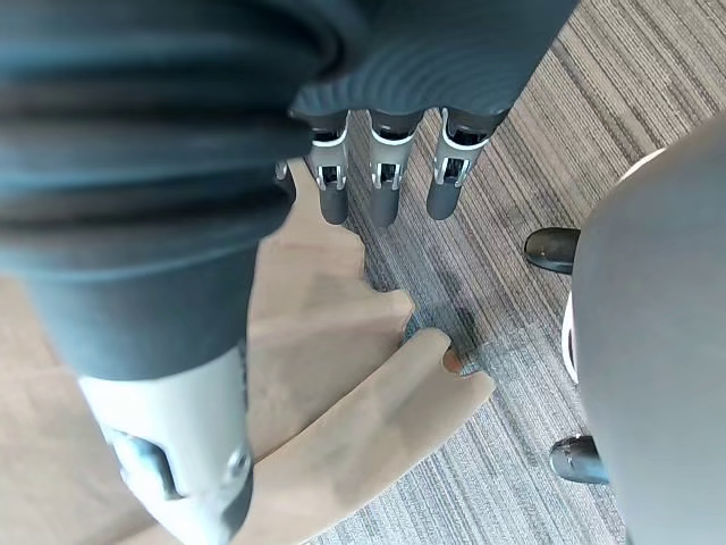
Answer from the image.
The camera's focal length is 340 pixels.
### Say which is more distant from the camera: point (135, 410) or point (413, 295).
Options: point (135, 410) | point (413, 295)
point (413, 295)

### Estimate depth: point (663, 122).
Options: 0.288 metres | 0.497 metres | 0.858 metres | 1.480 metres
0.497 metres

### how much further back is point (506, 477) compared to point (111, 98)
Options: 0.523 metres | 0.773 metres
0.523 metres

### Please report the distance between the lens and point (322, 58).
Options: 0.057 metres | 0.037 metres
0.057 metres

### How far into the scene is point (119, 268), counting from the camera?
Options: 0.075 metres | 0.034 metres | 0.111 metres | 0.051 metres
0.051 metres

